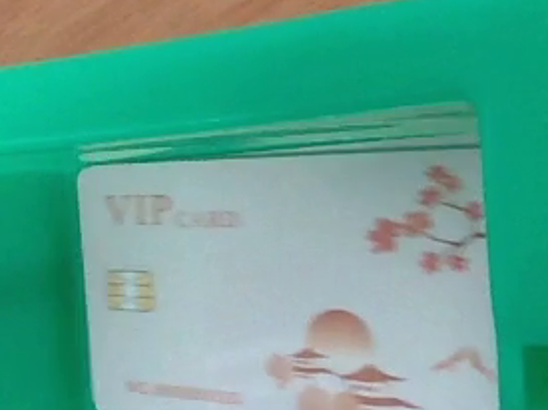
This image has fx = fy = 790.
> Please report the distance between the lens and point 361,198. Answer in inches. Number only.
5.8
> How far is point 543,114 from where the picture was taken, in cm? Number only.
6.9
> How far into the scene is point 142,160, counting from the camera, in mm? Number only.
165
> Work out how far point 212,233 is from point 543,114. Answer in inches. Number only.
3.8
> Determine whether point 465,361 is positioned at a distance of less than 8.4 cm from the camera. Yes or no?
no
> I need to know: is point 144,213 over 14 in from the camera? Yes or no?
no
